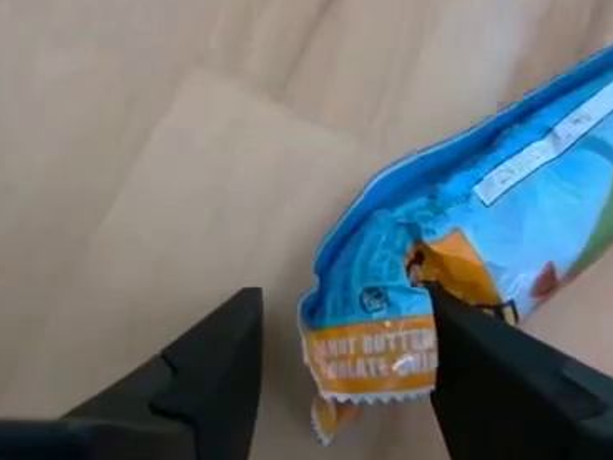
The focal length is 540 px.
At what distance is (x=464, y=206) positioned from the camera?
0.096 m

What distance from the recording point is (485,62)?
0.421ft

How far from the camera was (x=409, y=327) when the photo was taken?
0.287 feet

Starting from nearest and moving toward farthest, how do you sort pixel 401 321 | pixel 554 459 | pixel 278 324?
pixel 554 459, pixel 401 321, pixel 278 324

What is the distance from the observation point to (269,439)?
0.108 meters

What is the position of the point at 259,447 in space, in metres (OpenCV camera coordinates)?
(-0.009, 0.043, 0.107)

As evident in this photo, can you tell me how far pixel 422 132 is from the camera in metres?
0.123

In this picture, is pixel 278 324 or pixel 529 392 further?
pixel 278 324

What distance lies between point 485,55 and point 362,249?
66 mm

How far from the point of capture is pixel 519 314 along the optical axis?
0.320 feet

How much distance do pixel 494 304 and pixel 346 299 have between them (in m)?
0.027

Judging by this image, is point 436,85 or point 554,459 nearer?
point 554,459

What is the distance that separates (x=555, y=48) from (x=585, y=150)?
45 mm

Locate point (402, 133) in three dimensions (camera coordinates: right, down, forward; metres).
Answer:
(0.022, -0.022, 0.122)

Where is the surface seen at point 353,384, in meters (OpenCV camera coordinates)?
(0.007, 0.025, 0.088)

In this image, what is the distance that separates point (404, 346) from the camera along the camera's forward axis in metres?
0.087

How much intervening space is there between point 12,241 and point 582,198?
0.107 metres

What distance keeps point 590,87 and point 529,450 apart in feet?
0.241

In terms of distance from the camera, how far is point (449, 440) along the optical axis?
0.291ft

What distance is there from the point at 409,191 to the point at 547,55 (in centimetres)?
6.1

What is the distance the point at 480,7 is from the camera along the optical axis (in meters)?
0.131

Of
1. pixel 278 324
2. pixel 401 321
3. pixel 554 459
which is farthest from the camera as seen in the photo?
pixel 278 324

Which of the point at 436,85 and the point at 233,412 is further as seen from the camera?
the point at 436,85
